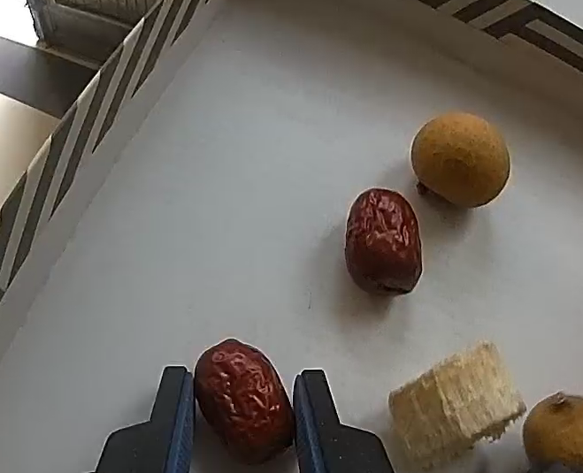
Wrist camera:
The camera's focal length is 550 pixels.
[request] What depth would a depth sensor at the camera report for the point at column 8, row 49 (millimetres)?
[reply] 1121 millimetres
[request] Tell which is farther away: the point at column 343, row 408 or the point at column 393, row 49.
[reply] the point at column 393, row 49
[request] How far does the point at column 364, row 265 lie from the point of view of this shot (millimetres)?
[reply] 132 millimetres
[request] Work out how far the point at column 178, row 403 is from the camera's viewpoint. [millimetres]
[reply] 102 millimetres
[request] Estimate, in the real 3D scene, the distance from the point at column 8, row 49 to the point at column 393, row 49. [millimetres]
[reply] 1239 millimetres
